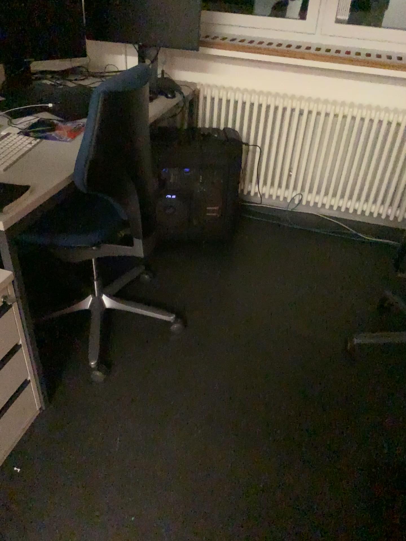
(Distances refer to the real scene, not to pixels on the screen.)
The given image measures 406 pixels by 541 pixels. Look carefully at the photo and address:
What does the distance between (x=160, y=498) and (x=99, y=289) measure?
938 mm

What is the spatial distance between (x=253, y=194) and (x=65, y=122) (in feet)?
4.56

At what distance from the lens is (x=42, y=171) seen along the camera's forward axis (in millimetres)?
1413

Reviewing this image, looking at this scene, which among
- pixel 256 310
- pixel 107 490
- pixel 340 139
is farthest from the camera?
pixel 340 139

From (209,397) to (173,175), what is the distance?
1.20 metres

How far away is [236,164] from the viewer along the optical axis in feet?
7.71

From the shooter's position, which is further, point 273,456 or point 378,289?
point 378,289

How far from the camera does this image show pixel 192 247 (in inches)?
99.5

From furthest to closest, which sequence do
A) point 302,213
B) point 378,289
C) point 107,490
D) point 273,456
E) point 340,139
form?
point 302,213 → point 340,139 → point 378,289 → point 273,456 → point 107,490

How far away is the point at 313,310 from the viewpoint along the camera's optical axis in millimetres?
2121

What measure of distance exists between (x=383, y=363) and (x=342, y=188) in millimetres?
1208

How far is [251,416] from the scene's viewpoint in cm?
162

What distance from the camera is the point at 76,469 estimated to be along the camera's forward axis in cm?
141

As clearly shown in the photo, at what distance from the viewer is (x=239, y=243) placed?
259 cm

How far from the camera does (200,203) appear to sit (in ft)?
8.11

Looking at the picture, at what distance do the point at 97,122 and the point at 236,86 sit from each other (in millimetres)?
1520

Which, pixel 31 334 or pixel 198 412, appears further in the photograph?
pixel 198 412

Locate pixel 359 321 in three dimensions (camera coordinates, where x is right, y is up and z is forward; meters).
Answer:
(0.72, -0.26, 2.06)

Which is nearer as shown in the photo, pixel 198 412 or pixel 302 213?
pixel 198 412

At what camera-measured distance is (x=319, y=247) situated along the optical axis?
8.50 feet

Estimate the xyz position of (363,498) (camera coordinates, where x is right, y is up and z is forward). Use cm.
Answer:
(50, -73, 140)

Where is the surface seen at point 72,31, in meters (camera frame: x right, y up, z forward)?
(-0.59, 1.05, 2.03)

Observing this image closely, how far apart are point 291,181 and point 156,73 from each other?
101 cm
